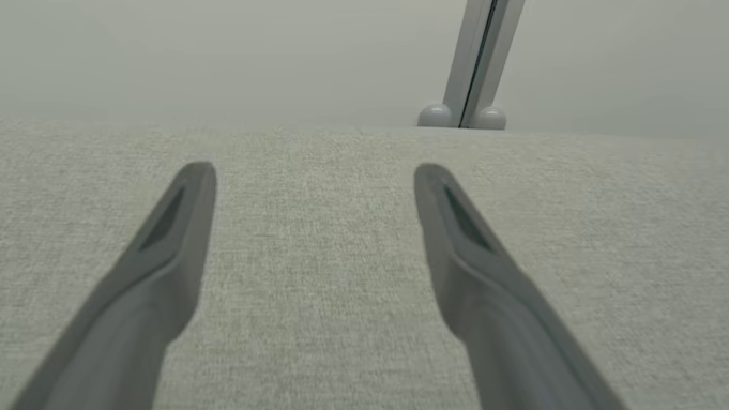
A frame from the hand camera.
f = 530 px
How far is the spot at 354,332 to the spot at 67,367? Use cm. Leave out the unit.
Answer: 13.1
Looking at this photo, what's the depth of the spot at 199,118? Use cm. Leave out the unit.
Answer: 60.1
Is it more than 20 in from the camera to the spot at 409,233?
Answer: no
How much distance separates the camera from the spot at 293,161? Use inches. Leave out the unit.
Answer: 11.1
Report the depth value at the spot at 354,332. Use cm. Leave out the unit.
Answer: 18.7
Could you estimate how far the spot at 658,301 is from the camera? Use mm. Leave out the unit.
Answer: 219
